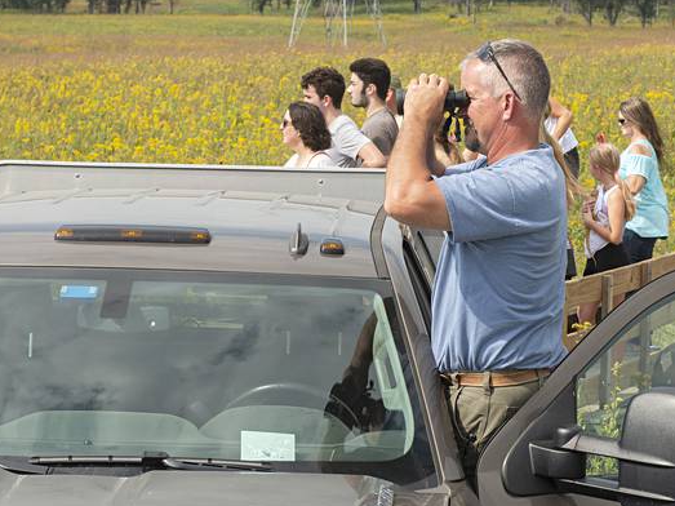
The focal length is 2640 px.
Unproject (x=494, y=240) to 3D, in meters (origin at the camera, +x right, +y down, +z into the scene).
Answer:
(0.37, -0.03, 6.12)

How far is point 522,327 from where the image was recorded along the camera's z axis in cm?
619

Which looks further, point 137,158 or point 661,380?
point 137,158

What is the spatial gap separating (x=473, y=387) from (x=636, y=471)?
4.47 feet

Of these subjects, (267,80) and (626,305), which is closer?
(626,305)

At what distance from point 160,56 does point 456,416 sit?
54.0 m

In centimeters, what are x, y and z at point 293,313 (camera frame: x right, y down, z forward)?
(-10, 13, 572)

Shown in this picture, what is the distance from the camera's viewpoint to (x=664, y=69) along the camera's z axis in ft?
179

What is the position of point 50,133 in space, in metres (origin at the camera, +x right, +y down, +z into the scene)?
(-2.98, -1.24, 27.53)

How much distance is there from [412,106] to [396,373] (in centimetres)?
96

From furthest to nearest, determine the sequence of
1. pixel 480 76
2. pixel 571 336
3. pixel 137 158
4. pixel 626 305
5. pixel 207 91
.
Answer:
pixel 207 91
pixel 137 158
pixel 571 336
pixel 480 76
pixel 626 305

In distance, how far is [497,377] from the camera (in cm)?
616

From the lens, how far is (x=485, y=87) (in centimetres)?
639

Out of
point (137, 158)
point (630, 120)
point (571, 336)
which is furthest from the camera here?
point (137, 158)

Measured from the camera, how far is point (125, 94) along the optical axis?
124 feet

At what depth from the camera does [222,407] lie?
558 centimetres

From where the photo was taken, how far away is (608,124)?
32.1 metres

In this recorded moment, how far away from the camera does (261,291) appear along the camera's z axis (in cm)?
574

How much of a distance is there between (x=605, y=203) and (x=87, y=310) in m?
8.68

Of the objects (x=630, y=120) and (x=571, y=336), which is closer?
(x=571, y=336)

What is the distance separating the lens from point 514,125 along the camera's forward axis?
6397mm

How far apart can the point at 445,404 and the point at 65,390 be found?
0.84m

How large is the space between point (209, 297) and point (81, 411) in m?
0.49
